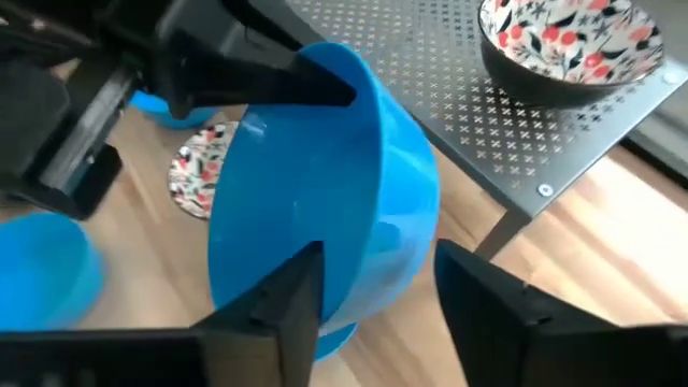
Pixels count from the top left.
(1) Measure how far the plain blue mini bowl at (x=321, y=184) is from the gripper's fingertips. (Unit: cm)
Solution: 8.7 centimetres
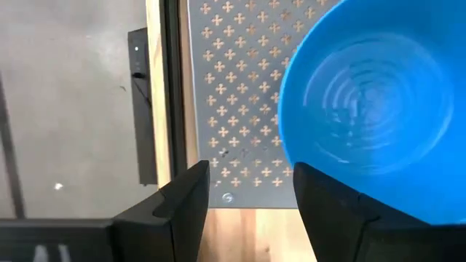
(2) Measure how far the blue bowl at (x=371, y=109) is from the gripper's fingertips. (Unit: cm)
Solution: 9.4 centimetres
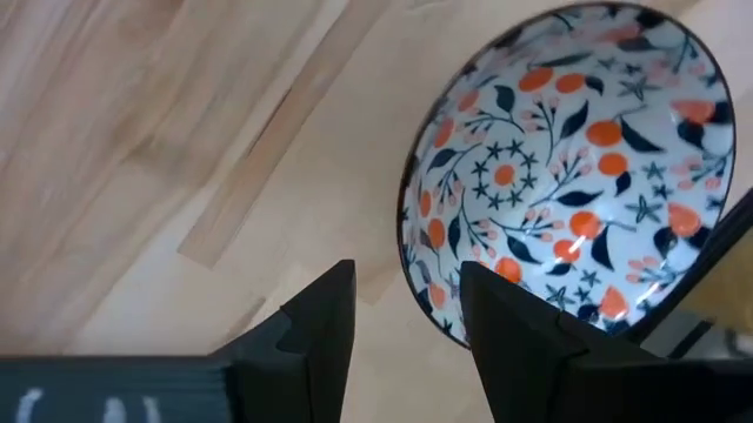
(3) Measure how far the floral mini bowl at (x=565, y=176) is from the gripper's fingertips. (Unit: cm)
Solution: 9.1 centimetres
